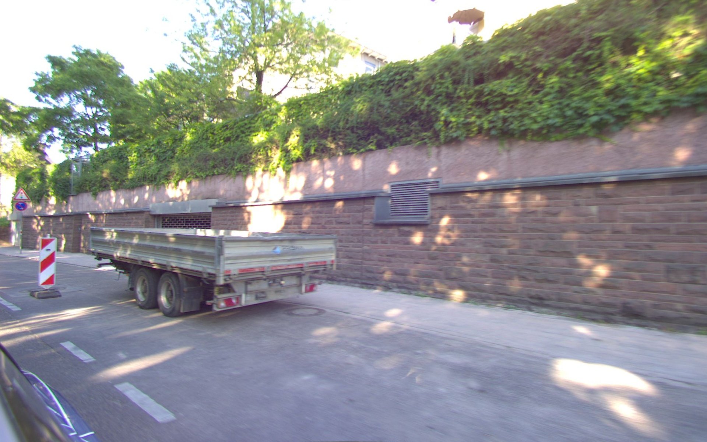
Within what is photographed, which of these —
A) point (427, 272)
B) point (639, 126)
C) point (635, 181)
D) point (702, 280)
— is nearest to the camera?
point (702, 280)

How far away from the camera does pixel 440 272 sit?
802 cm

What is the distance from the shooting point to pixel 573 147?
7057 mm

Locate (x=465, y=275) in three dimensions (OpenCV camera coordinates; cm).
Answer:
(246, 113, 767)

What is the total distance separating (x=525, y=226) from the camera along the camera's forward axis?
695cm

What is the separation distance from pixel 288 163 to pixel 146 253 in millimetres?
6396

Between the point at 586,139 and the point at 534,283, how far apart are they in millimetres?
2819

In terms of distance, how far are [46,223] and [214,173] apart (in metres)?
17.3

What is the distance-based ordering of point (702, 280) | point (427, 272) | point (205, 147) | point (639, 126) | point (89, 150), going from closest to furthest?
point (702, 280)
point (639, 126)
point (427, 272)
point (205, 147)
point (89, 150)

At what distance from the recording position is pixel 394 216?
31.6 feet

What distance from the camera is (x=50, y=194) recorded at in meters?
25.5

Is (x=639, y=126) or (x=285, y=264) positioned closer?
(x=285, y=264)

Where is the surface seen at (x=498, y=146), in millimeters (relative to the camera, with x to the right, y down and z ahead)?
(3263, -1560, 8001)

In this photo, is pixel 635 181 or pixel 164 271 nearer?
pixel 635 181

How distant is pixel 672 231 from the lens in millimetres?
5623

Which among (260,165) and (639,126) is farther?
(260,165)

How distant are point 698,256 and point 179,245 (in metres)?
7.84

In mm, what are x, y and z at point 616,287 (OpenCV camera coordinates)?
(4385, 1068, 6007)

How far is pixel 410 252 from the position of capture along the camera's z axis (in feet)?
27.9

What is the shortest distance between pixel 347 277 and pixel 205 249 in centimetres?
500

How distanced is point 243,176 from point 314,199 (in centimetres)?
444

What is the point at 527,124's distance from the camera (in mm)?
7469

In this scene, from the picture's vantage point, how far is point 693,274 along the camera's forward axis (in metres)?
5.43
